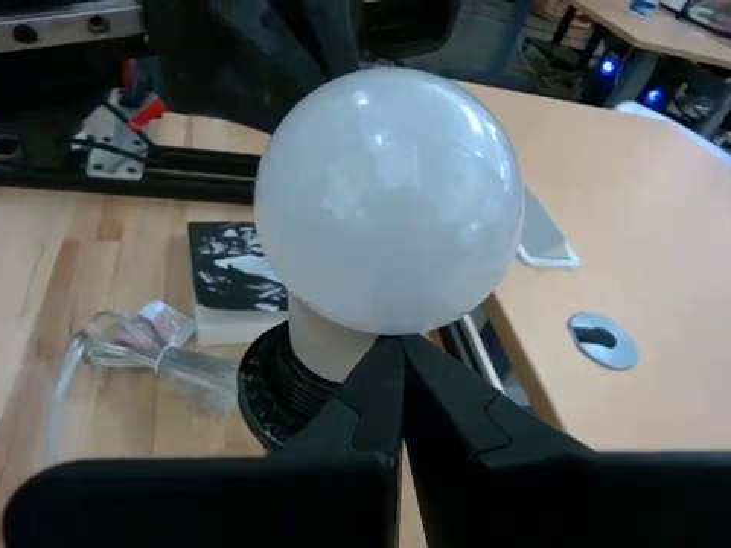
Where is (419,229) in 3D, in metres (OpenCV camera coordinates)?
(0.012, -0.010, 0.110)

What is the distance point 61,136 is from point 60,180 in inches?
1.72

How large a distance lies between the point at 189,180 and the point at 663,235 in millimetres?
656

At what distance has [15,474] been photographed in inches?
11.64

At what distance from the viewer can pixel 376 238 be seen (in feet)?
0.363

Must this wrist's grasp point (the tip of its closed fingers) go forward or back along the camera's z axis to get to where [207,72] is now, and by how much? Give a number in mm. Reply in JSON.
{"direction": "forward", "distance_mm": 53}

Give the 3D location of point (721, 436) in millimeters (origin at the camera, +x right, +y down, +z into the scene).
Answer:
(329, 150, 454)

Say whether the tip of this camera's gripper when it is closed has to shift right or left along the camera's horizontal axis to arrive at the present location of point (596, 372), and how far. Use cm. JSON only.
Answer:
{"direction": "right", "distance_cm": 21.1}

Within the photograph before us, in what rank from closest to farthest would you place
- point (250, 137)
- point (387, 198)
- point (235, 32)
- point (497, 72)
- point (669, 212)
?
1. point (387, 198)
2. point (235, 32)
3. point (250, 137)
4. point (669, 212)
5. point (497, 72)

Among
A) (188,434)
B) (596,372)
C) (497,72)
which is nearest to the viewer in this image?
(188,434)

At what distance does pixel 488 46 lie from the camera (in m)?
3.414

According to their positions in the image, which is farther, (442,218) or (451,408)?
(442,218)

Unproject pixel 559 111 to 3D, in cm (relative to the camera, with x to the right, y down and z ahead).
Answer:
(40.1, -33.5, 101.7)

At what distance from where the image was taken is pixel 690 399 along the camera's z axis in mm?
480

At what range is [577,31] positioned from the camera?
339.3 centimetres

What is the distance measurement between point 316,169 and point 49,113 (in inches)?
4.34

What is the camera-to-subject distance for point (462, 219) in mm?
112

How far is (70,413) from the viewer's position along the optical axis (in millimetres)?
330

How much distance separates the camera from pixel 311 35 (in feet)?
0.482

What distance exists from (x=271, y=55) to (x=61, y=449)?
0.295 metres

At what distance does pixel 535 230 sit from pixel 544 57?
333.8cm

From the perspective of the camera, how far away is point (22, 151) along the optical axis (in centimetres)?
47.3

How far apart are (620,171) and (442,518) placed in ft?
3.050

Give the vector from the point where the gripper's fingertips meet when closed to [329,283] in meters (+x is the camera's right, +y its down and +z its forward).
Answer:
(-0.019, -0.016, 0.009)

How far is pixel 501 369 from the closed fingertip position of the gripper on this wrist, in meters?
0.387

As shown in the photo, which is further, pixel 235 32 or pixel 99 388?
pixel 99 388

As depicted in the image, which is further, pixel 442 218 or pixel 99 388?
pixel 99 388
